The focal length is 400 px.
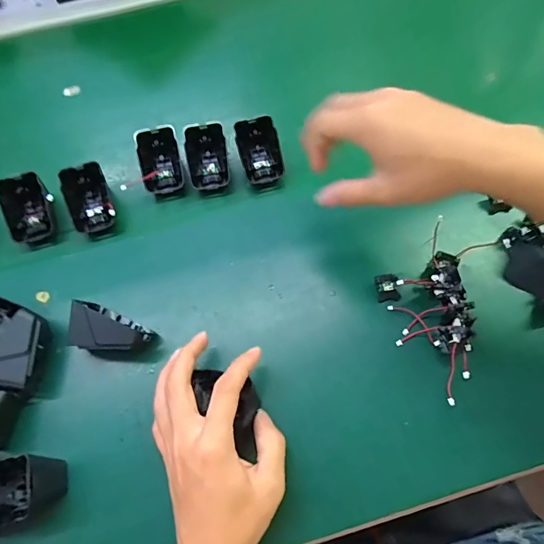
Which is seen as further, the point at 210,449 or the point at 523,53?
the point at 523,53

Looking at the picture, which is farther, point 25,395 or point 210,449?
point 25,395

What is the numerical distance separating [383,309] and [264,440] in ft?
0.514

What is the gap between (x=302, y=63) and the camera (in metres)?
0.998

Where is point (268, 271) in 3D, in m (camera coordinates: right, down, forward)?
(-0.004, -0.001, 0.386)

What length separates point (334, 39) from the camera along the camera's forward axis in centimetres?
95.7

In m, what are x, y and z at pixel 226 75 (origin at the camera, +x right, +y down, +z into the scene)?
(-0.112, -0.487, 0.983)

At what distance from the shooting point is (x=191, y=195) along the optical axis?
43.7cm

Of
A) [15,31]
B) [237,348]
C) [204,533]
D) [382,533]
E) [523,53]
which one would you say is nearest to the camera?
[204,533]

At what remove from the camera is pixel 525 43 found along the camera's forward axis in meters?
0.847

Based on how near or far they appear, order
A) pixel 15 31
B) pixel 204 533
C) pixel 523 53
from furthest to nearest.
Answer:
pixel 523 53 > pixel 15 31 > pixel 204 533

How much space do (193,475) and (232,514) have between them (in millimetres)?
35

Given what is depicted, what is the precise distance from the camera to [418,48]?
0.939m

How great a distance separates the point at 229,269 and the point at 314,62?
81.7 centimetres

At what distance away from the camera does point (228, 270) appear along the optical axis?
15.37 inches

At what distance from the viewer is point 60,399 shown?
0.347 meters

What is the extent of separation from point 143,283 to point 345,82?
875mm

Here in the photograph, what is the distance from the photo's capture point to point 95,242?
0.417 meters

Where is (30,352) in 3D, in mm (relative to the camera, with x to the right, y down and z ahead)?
(-200, 66, 329)

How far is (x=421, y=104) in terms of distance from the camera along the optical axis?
0.872ft

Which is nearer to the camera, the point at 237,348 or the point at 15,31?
the point at 237,348

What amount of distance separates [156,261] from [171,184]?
0.089 meters

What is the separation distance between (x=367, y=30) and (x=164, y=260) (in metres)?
0.841
